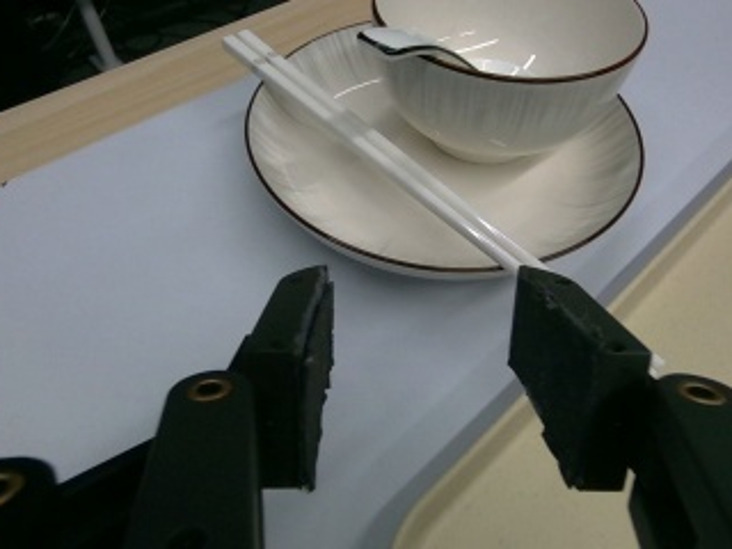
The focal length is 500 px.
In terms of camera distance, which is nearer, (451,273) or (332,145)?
(451,273)

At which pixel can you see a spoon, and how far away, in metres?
(410,42), 0.163 metres

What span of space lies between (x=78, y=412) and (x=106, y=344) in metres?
0.028

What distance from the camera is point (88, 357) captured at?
19.6 centimetres

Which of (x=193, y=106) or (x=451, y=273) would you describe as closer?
(x=451, y=273)

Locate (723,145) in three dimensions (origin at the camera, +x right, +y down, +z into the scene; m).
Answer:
(0.201, -0.073, 0.271)

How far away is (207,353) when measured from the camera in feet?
0.645

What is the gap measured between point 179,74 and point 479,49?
0.207 m

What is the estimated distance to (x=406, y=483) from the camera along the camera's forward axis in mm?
168

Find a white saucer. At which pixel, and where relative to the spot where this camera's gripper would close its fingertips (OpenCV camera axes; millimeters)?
(353, 172), offset (-19, -57, 130)

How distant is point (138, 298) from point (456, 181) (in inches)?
6.01

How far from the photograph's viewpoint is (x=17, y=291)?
0.214 m

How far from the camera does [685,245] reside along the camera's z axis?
216 millimetres

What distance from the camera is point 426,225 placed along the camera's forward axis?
224 millimetres

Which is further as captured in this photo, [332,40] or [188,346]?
[332,40]

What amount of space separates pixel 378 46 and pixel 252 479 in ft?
0.464

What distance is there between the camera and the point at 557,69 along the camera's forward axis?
0.236m

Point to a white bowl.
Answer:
(513,69)

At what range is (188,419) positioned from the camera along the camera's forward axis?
63 millimetres

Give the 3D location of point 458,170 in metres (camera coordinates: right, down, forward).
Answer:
(0.046, -0.051, 0.243)
